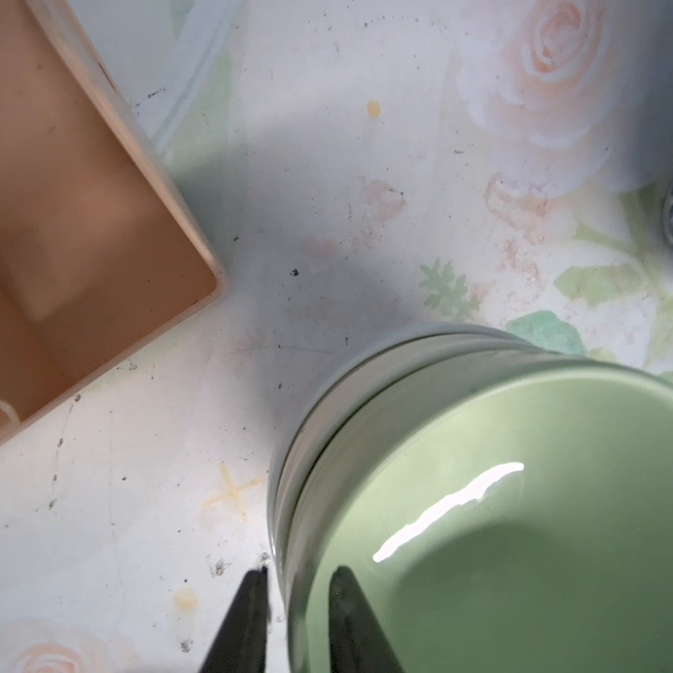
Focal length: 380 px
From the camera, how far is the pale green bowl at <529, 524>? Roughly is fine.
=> 126 millimetres
